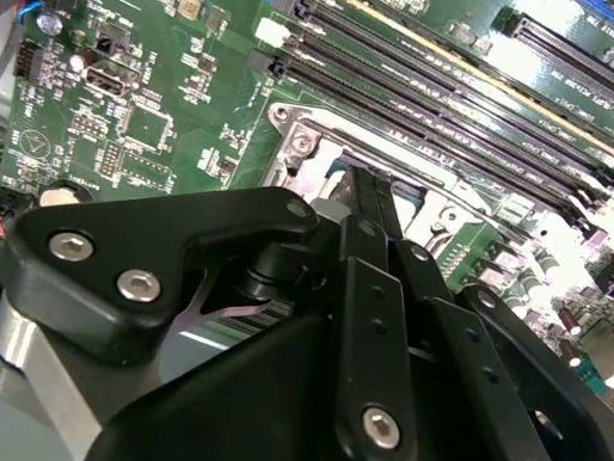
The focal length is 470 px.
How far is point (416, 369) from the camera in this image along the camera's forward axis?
0.288ft

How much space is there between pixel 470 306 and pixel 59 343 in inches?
3.43

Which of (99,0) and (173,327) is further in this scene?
(99,0)

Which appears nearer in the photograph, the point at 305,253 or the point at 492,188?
the point at 305,253

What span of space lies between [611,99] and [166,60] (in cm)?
16.4

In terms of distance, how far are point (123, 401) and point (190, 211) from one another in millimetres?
39

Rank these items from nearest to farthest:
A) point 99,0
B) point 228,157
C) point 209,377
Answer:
point 209,377
point 99,0
point 228,157

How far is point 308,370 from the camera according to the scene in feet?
0.251

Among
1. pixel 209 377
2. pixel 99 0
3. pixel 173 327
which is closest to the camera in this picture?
pixel 209 377

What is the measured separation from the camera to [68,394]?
0.068 metres

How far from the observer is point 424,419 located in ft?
0.253

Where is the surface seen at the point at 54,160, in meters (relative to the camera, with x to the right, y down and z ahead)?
(-0.105, -0.029, 0.199)

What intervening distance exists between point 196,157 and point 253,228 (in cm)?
10.6

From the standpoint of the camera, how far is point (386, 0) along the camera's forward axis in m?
0.160

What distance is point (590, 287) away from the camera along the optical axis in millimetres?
218

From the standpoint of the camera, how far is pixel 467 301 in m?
0.114

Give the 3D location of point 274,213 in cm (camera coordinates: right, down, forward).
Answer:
(-0.7, -0.4, 10.7)

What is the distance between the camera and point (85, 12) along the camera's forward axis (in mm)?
169

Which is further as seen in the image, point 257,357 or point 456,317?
point 456,317

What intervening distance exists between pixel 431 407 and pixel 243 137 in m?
0.137

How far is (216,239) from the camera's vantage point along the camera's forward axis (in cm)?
9.2

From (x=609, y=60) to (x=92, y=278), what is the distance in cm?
18.5

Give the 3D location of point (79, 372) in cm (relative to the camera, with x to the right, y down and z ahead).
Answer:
(-3.2, 2.0, 6.8)
